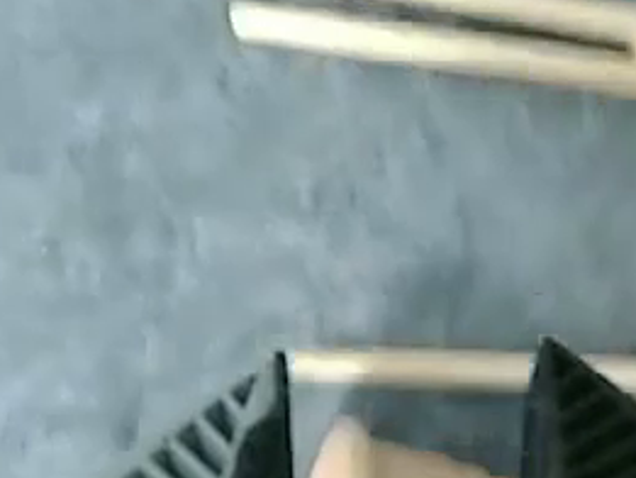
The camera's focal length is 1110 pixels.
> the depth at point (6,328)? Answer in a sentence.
Point (6,328) has a depth from the camera of 19.1 centimetres.
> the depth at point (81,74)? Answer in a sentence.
Point (81,74) has a depth from the camera of 17.7 centimetres.
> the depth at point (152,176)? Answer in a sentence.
Point (152,176) has a depth from the camera of 18.2 centimetres.
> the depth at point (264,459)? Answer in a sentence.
Point (264,459) has a depth from the camera of 12.0 centimetres.
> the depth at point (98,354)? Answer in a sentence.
Point (98,354) has a depth from the camera of 19.2 centimetres.
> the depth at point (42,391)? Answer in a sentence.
Point (42,391) has a depth from the camera of 19.5 centimetres.
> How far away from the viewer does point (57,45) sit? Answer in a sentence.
In this image, the depth of point (57,45) is roughly 17.6 centimetres.
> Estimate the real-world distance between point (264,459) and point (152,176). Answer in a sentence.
Measured in 3D, the distance from point (264,459) to point (152,176) is 7.4 centimetres.
